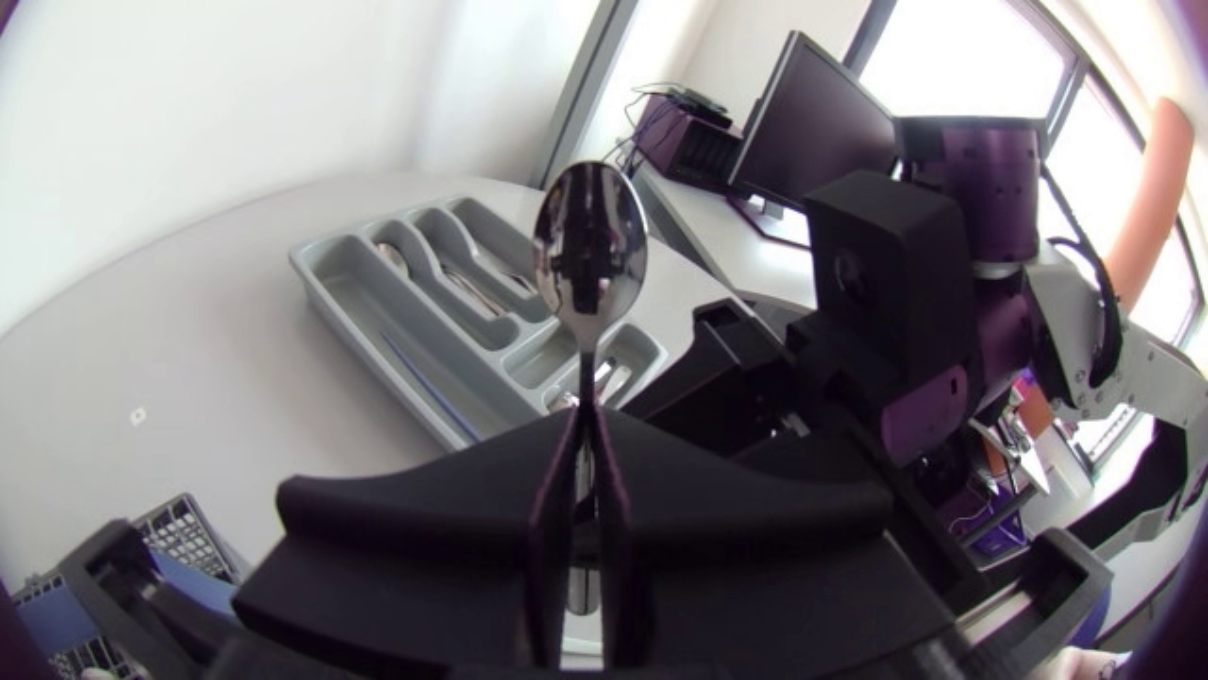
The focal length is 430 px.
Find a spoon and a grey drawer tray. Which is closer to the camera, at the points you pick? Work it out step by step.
Spoon: at (589, 235), depth ≈ 10.0 cm
Grey drawer tray: at (476, 367), depth ≈ 38.5 cm
Depths: 10.0 < 38.5
Closer to the camera: spoon
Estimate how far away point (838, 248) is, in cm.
10.3
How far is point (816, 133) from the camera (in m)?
0.96
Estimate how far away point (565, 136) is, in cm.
76.9
